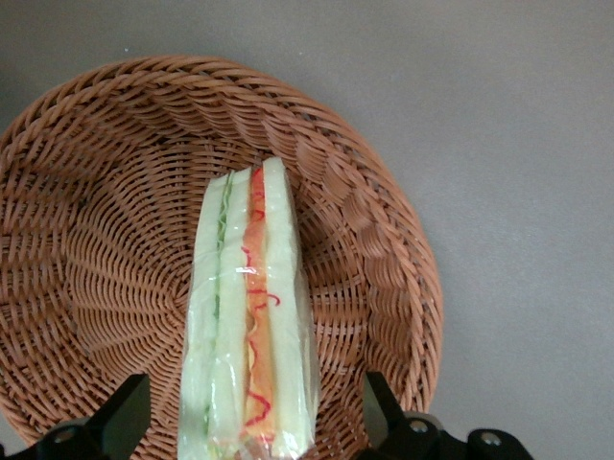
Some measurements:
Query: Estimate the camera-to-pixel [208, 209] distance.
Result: Its depth is about 7.8 in.
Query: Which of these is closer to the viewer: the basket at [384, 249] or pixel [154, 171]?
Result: The basket at [384, 249] is the nearer one.
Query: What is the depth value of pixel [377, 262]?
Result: Pixel [377, 262] sits about 8.4 in away.
